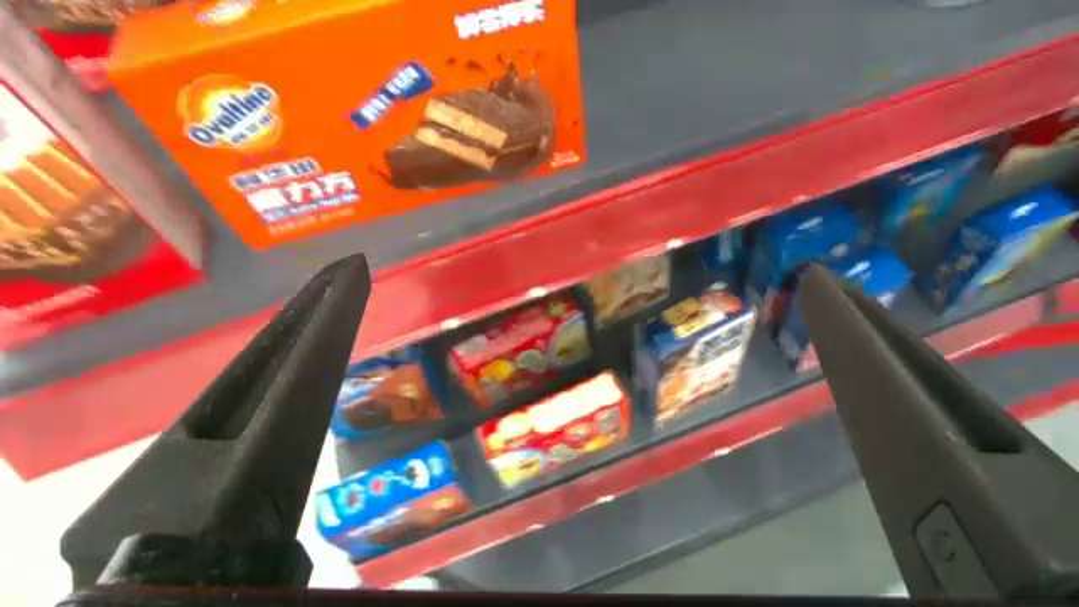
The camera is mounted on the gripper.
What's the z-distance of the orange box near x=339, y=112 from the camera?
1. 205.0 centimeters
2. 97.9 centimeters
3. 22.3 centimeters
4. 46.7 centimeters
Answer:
3
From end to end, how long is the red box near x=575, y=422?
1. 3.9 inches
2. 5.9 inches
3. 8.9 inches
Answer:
2
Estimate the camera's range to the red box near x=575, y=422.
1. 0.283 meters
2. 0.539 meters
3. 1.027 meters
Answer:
2
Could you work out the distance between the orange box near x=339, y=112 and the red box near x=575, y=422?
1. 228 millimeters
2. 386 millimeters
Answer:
2
